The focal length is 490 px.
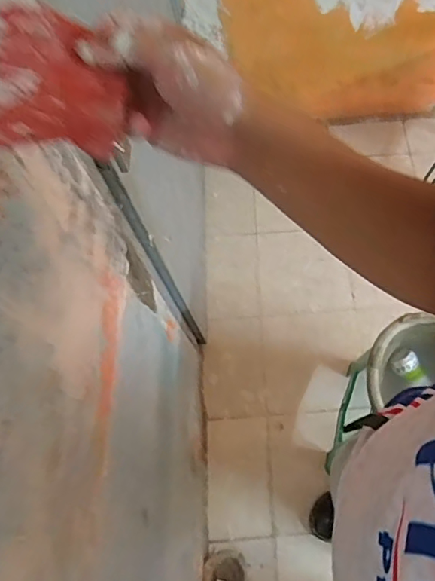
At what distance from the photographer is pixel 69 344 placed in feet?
1.918

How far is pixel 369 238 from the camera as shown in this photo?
1.208 feet

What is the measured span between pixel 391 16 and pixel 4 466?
155.0cm

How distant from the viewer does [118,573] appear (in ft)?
2.503

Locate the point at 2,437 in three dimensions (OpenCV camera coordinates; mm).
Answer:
(-171, 116, 452)

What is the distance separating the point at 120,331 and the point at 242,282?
0.881m

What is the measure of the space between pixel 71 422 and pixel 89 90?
0.400 meters

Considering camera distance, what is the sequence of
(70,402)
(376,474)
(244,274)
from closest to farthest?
(376,474) → (70,402) → (244,274)

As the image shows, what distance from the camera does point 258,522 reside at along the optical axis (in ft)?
4.518

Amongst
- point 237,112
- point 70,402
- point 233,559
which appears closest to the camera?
point 237,112

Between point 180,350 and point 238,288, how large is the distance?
1.312 feet

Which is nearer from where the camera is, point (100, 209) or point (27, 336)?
point (27, 336)

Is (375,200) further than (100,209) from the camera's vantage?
No

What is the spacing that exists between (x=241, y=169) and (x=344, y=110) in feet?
5.393

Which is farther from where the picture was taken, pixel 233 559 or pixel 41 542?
pixel 233 559

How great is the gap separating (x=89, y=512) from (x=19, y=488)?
205 mm

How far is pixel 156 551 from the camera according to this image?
94.2 centimetres

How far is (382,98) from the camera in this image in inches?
67.87

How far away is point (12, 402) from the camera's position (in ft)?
1.545

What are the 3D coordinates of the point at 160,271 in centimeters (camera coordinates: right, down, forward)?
(-11.0, -4.6, 105.1)

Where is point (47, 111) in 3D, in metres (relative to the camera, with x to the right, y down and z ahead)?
(-0.097, -0.107, 0.297)

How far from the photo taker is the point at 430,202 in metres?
0.366

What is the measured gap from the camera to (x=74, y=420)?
60.2cm
